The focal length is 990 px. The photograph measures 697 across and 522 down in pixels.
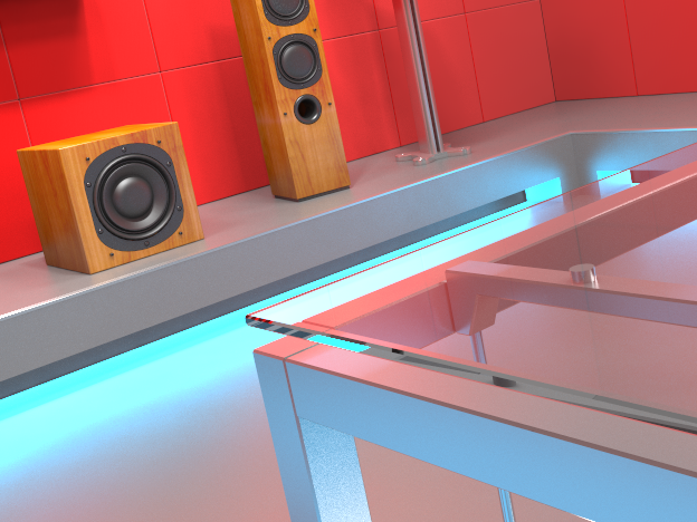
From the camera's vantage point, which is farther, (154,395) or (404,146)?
(404,146)

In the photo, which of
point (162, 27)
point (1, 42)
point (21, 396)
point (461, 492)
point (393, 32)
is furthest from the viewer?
point (393, 32)

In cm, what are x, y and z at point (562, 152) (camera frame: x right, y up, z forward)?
(80, 41, 366)

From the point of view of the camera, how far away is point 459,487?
5.58ft

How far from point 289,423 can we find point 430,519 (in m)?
1.28

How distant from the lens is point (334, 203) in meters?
3.18

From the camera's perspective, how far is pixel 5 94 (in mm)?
3261

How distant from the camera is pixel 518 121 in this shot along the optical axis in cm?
430

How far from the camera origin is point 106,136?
9.41 ft

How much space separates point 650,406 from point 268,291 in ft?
9.74

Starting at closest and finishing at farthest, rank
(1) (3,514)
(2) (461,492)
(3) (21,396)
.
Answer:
(2) (461,492)
(1) (3,514)
(3) (21,396)

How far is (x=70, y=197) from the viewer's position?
9.14 feet

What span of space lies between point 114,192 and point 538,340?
105 inches

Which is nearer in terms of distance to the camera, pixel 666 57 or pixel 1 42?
pixel 1 42

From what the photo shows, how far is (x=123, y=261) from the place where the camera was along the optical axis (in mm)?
2884

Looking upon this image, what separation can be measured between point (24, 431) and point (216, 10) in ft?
5.95

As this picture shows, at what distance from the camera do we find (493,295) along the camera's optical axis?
14.4 inches

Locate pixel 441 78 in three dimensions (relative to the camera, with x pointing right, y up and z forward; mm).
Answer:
(410, 804, 4313)

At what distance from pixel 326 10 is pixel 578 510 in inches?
150

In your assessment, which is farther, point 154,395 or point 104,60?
point 104,60

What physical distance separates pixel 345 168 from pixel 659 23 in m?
1.70

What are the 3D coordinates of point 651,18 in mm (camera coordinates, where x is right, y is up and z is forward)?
(1314, 1053, 4156)

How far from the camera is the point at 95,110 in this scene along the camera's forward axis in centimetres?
343
